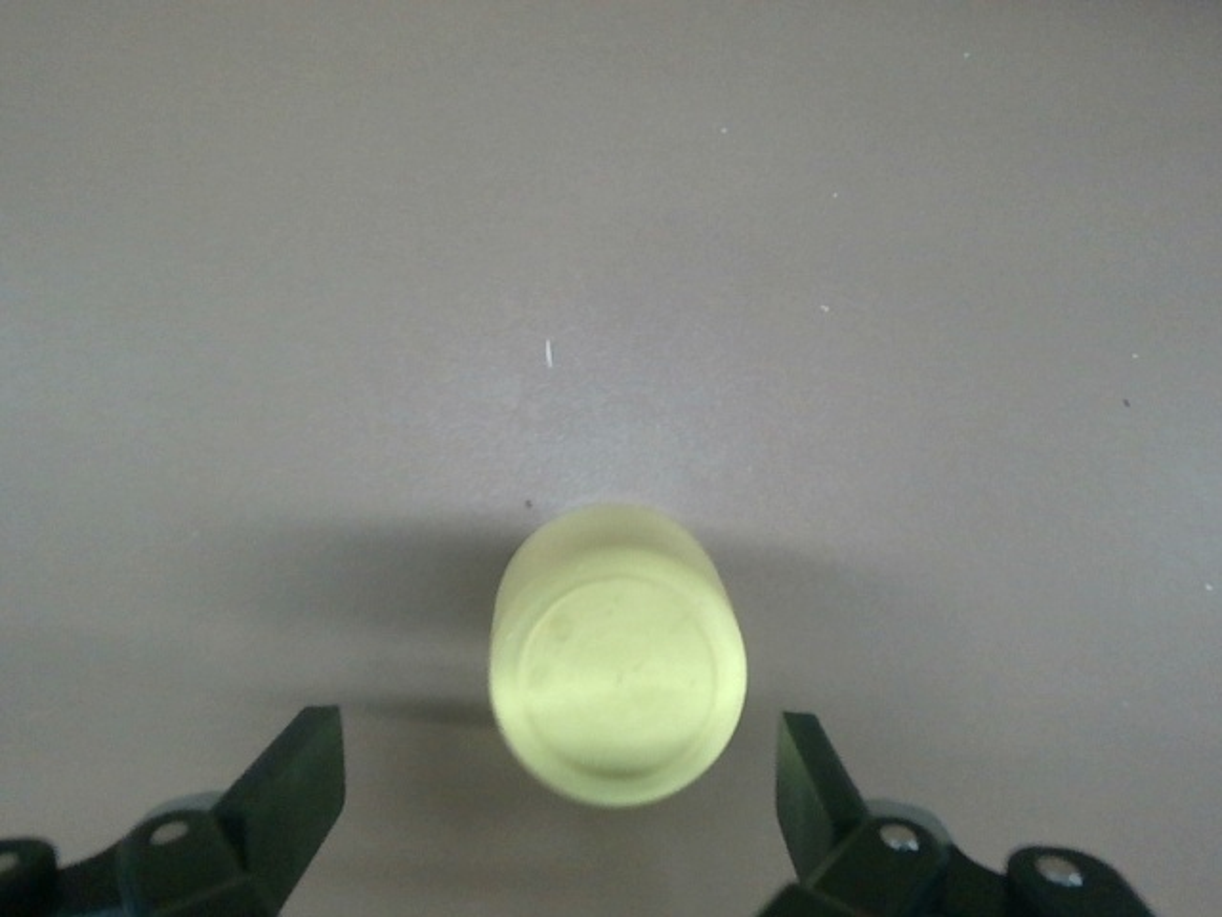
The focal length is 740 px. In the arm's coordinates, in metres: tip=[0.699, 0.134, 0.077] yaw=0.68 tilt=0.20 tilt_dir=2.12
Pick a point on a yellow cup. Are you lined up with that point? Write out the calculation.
Yellow cup: pixel (615, 656)
Where the gripper would land: (567, 730)
Offset right in the picture ≈ 0.011 m
Offset up in the picture ≈ 0.017 m
Picture right, in the arm's axes = (cos(yaw), sin(yaw)) = (cos(0.68), sin(0.68)) = (0.778, 0.629)
Picture up, in the arm's axes = (-sin(yaw), cos(yaw)) = (-0.629, 0.778)
Move = offset right × picture right + offset up × picture up = 0.011 × (0.778, 0.629) + 0.017 × (-0.629, 0.778) = (-0.002, 0.020) m
Target = tip + move = (0.699, 0.134) + (-0.002, 0.020) = (0.697, 0.154) m
Length of the move = √((-0.002)² + 0.020²) = 0.02010 m
Lined up (within 0.02 m)? 0.02010 ≥ 0.02, so no
